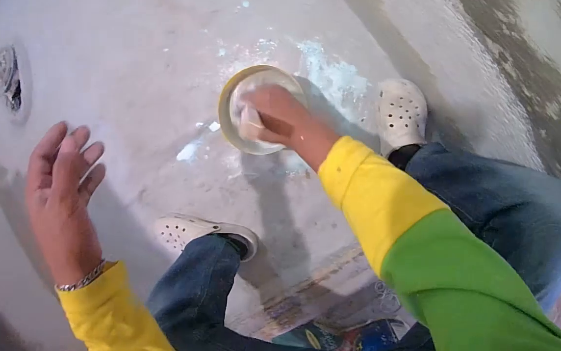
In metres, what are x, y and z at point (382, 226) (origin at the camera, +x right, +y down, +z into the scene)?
(0.101, 0.052, 0.289)

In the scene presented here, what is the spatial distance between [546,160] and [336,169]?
28.4 cm

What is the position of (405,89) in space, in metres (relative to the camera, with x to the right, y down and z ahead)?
(0.248, -0.171, 0.552)

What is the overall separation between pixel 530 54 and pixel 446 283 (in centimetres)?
23.6

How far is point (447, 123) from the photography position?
1.814 ft

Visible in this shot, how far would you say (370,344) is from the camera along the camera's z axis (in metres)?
0.609

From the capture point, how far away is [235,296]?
775mm

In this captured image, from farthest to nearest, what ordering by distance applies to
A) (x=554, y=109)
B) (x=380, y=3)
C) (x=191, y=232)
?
(x=191, y=232)
(x=380, y=3)
(x=554, y=109)

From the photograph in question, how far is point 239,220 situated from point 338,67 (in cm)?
43.9

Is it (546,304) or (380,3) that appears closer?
(546,304)

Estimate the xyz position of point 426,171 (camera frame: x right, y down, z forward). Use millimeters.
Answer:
(241, -4, 465)

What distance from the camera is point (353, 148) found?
34.6 cm

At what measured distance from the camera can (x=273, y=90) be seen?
1.331 ft

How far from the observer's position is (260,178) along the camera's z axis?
73.7 centimetres

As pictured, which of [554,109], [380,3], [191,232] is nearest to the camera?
[554,109]

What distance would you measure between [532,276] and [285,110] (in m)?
0.366

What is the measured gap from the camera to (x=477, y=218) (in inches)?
12.69

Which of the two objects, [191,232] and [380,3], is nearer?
[380,3]

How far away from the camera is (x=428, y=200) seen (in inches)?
10.79

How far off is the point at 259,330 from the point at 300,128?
1.891ft

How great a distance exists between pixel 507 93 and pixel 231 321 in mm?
785

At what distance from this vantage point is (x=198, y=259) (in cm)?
55.2
